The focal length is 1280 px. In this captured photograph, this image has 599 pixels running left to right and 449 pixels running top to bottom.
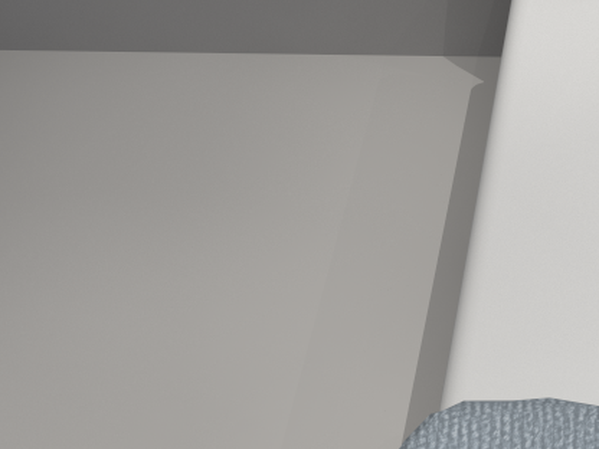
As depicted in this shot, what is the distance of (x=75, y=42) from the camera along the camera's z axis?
244 centimetres

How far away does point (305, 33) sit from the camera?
7.78 feet

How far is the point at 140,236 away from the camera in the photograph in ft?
6.93

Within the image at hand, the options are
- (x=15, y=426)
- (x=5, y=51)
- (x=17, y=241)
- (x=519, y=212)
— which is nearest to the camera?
(x=519, y=212)

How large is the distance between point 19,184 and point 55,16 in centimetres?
37

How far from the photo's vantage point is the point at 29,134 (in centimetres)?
231

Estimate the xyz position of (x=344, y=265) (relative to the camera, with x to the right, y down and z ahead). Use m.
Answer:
(0.07, 0.07, 2.03)

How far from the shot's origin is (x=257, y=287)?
202 cm

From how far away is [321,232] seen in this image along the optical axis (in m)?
2.09

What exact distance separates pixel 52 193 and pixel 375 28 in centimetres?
65

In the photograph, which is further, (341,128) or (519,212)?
(341,128)

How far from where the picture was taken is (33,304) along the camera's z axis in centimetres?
203

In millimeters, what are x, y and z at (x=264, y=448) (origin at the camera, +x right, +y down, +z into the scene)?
(-50, 319, 1806)

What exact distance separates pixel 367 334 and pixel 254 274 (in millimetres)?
222

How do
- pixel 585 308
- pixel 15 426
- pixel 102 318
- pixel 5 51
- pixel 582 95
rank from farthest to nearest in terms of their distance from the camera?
1. pixel 5 51
2. pixel 102 318
3. pixel 15 426
4. pixel 582 95
5. pixel 585 308

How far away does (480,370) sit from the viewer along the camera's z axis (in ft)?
4.42

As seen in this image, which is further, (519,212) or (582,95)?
(582,95)

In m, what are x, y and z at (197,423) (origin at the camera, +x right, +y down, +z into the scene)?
(-0.15, 0.29, 1.84)

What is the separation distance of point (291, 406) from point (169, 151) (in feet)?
1.96

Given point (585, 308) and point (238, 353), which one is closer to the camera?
point (585, 308)

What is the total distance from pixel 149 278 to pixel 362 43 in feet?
2.09

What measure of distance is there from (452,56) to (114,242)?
726mm

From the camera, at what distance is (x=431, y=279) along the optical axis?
1999mm
